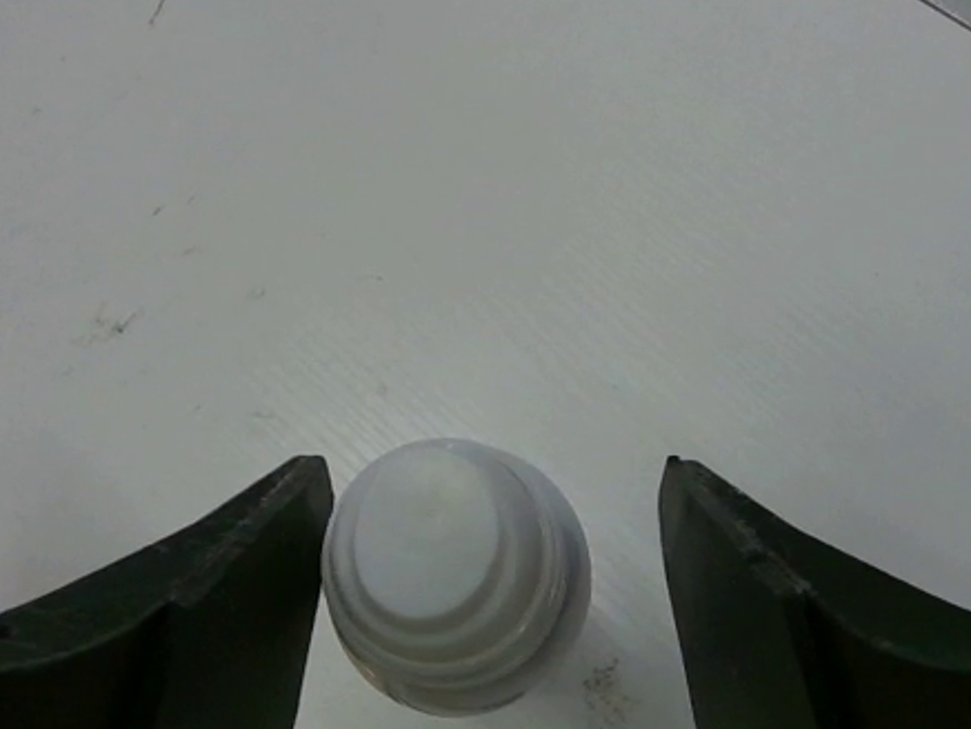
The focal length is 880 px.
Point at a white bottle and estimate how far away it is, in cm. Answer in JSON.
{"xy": [456, 567], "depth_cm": 10.8}
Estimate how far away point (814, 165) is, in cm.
29.9
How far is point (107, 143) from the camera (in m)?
0.317
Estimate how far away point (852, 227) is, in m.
0.289
